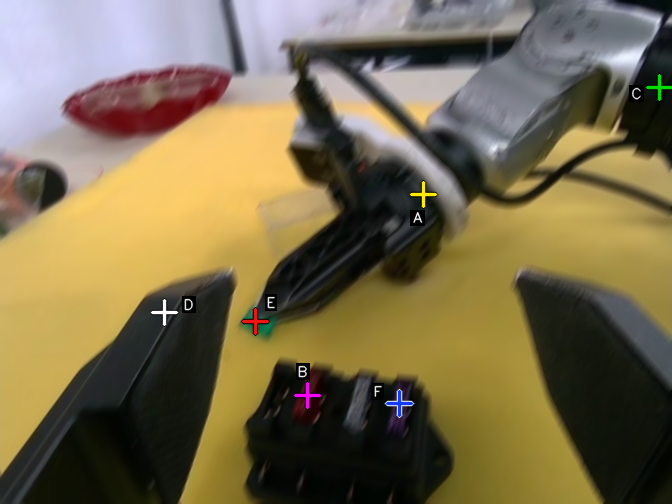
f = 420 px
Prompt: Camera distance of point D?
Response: Roughly 7.2 centimetres.

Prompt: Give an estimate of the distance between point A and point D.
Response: My estimate is 16.4 centimetres.

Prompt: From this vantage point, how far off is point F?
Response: Maybe 14.4 centimetres.

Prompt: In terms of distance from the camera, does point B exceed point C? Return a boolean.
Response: false

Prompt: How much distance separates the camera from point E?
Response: Somewhere near 22.2 centimetres.

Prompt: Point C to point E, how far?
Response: ~24.1 centimetres

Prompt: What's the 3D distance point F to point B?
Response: 3.4 centimetres or so.

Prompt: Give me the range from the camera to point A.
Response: 21.2 centimetres, roughly.

